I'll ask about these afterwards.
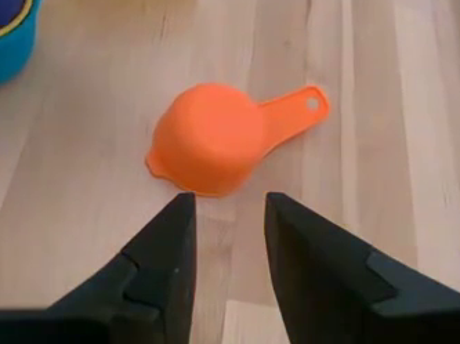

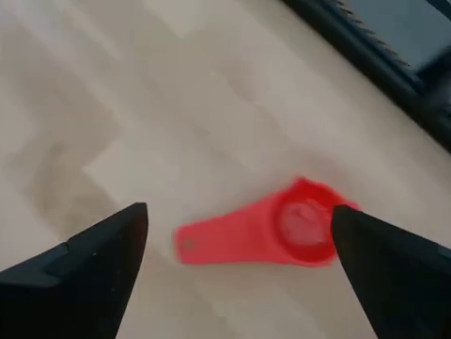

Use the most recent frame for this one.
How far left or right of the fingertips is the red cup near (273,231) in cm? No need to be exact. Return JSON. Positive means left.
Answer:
{"left_cm": -4}
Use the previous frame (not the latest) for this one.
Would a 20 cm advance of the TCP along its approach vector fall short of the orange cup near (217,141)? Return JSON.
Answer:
{"answer": false}
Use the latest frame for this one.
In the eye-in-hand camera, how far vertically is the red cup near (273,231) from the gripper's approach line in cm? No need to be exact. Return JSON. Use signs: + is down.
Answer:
{"down_cm": 7}
